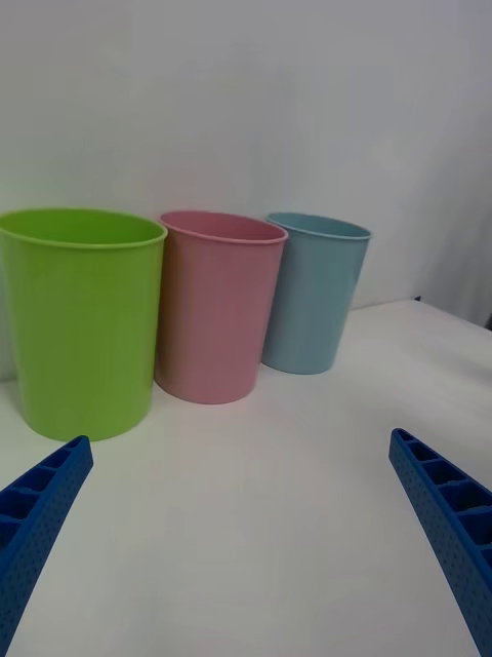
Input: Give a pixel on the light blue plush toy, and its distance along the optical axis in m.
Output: No light blue plush toy in view, so I can't say.
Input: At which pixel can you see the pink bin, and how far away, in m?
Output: [215, 308], 0.48 m
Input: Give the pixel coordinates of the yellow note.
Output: I can't find the yellow note in this picture.
